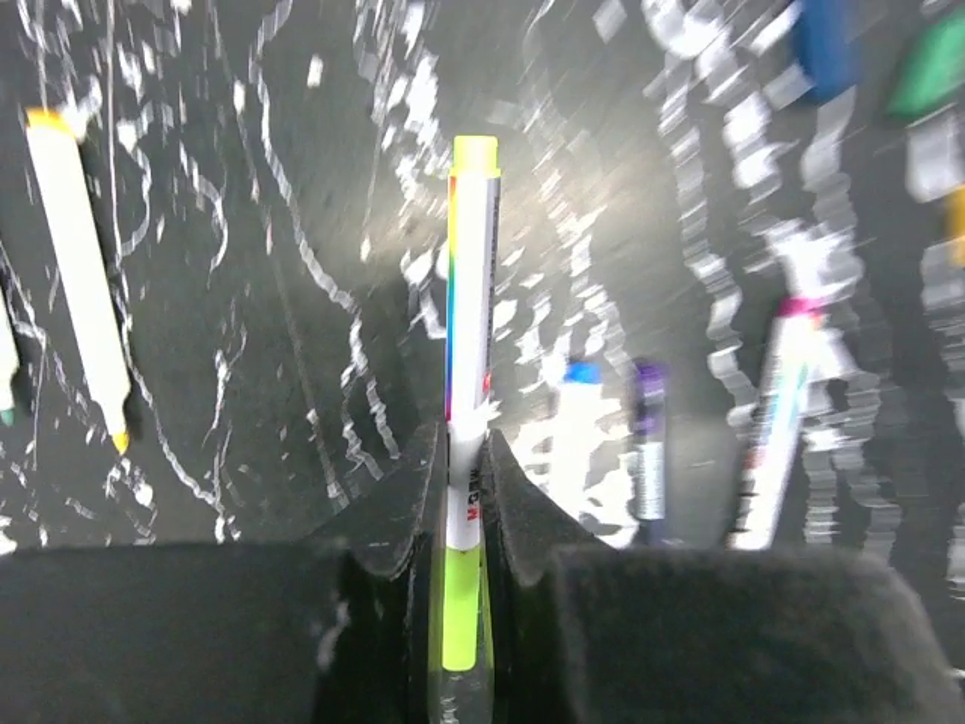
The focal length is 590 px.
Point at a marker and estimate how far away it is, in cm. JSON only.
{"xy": [55, 151], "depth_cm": 18.8}
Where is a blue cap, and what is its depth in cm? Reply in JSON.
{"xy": [581, 373], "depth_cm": 21.5}
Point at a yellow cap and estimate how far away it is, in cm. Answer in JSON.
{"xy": [474, 151], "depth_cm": 11.8}
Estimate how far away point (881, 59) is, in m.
0.211
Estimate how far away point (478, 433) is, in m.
0.134
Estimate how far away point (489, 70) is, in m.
0.202
